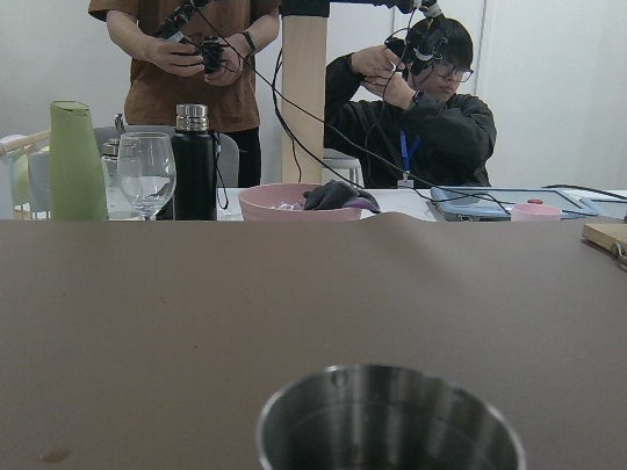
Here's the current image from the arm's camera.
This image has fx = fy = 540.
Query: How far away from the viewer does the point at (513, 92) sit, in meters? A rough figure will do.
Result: 2.69
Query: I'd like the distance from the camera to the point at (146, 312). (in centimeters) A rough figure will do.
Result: 41
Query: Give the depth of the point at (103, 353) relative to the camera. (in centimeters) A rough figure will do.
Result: 35
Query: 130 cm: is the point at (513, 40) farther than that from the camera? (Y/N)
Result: Y
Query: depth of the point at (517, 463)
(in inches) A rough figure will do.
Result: 4
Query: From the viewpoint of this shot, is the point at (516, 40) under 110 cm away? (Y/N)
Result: N
